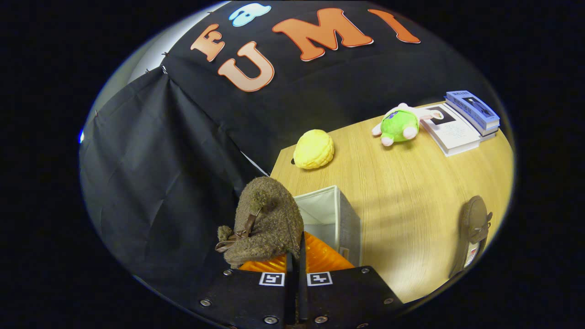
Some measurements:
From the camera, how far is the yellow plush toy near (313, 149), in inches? 19.7 inches
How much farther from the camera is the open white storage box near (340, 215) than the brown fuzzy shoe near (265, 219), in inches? 2.8 inches
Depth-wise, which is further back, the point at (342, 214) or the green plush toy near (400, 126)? the green plush toy near (400, 126)
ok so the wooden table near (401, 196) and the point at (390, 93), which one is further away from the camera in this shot the point at (390, 93)
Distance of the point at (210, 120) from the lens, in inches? 33.6 inches
